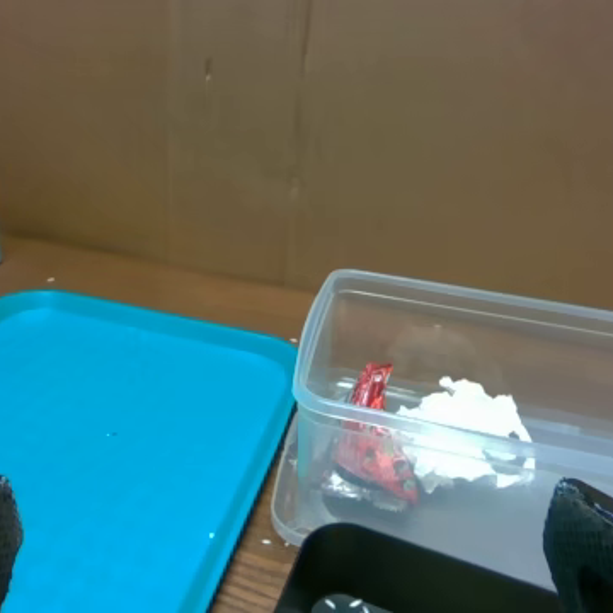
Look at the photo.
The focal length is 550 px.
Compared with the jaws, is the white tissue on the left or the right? right
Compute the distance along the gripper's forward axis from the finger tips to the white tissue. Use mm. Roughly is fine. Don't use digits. two hundred forty-six millimetres
